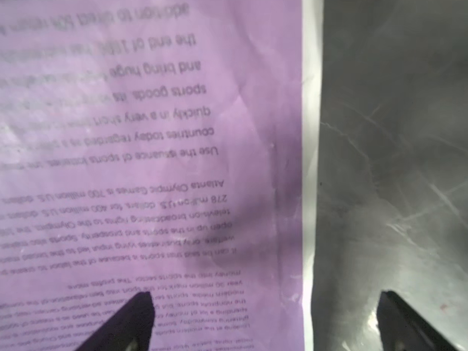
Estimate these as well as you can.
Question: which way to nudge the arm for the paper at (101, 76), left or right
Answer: left

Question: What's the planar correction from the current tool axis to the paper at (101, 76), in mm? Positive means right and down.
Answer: -51, -74

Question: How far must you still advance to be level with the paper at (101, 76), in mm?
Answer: 22

